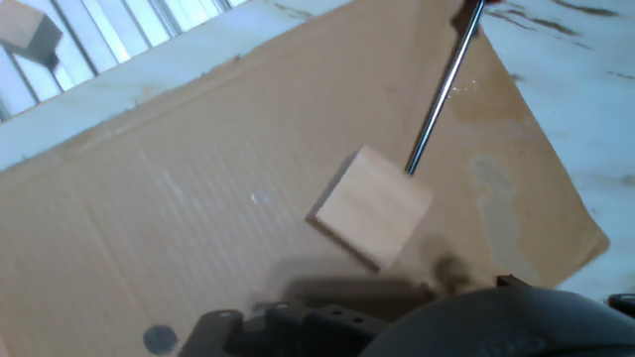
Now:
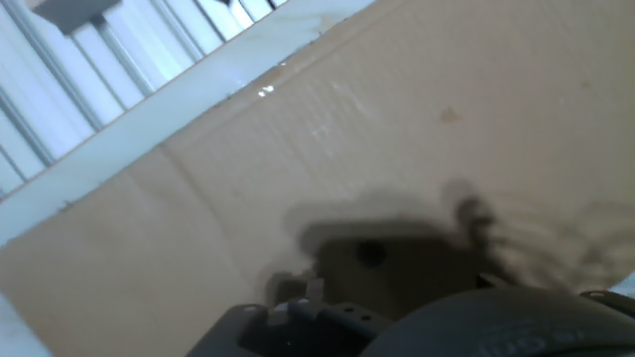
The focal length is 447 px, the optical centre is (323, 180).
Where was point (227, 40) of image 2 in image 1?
[42, 100]
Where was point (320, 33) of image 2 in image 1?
[137, 103]
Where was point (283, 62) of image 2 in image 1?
[95, 127]
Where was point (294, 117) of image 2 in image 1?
[98, 183]
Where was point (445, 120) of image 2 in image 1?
[258, 200]
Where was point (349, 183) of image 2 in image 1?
[149, 257]
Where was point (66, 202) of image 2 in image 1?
out of view
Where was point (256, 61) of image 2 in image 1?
[67, 124]
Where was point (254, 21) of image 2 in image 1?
[73, 85]
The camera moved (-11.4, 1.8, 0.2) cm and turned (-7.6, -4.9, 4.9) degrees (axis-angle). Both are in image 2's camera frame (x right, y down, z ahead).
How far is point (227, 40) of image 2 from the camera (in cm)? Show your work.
In image 1: (42, 100)
Lens distortion: small
Without the rotation = (42, 100) rotated by (7.6, 4.9, -4.9) degrees = (78, 65)
Parallax in x = 78 - 227 = -149 px
Pixels from centre = 78 - 323 = -245 px
Depth = (focal length * move right - pixels from centre * move ahead) / parallax = (447 * (-11.4) - (-245) * 0.2) / (-149) = (-5095.8 - (-49)) / (-149) = -5046.8 / (-149) = 33.9 cm
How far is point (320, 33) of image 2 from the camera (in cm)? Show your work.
In image 1: (137, 103)
Lens distortion: small
Without the rotation = (137, 103) rotated by (7.6, 4.9, -4.9) degrees = (167, 59)
Parallax in x = 167 - 320 = -153 px
Pixels from centre = 167 - 323 = -156 px
Depth = (focal length * move right - pixels from centre * move ahead) / parallax = (447 * (-11.4) - (-156) * 0.2) / (-153) = (-5095.8 - (-31.2)) / (-153) = -5064.6 / (-153) = 33.1 cm
